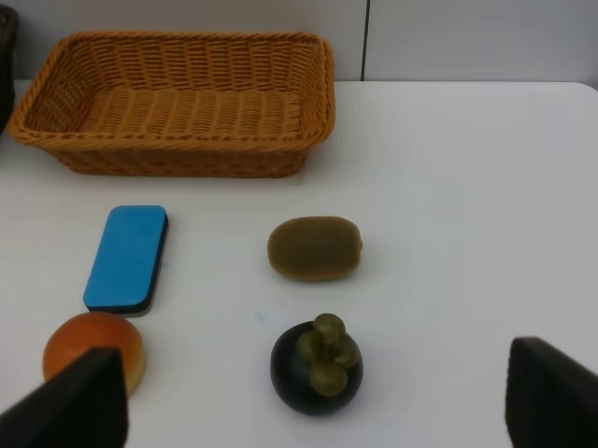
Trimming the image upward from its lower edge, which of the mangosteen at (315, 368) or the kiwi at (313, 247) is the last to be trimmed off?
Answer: the kiwi
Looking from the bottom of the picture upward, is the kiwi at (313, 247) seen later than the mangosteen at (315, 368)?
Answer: yes
